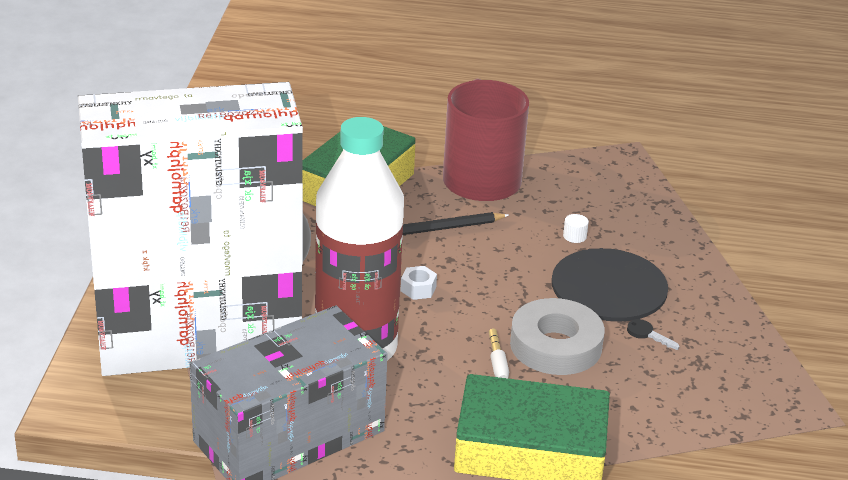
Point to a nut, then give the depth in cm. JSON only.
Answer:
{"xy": [418, 282], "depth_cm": 130.7}

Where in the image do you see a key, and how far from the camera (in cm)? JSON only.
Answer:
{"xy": [647, 331], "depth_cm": 128.4}

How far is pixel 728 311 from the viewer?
131.7 centimetres

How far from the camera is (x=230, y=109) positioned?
1142mm

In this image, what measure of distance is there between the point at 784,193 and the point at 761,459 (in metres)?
0.360

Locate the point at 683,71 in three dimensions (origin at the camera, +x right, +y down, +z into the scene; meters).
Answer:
(0.260, -0.169, 1.640)

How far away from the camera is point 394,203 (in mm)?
1170

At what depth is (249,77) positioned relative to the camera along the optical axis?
1.591m

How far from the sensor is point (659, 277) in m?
1.343

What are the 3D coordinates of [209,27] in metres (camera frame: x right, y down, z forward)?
(-0.436, -0.432, 3.329)

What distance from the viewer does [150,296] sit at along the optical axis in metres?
1.183

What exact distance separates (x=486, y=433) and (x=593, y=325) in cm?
17.4

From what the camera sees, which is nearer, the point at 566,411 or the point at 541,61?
the point at 566,411

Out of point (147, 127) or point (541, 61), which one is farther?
point (541, 61)

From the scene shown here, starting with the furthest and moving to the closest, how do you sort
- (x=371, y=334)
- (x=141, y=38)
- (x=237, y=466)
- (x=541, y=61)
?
(x=141, y=38) → (x=541, y=61) → (x=371, y=334) → (x=237, y=466)

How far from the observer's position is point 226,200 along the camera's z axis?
1.149 meters

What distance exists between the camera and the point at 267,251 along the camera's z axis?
118.1 centimetres

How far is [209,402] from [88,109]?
0.219 m

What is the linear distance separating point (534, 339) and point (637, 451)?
12.4 centimetres
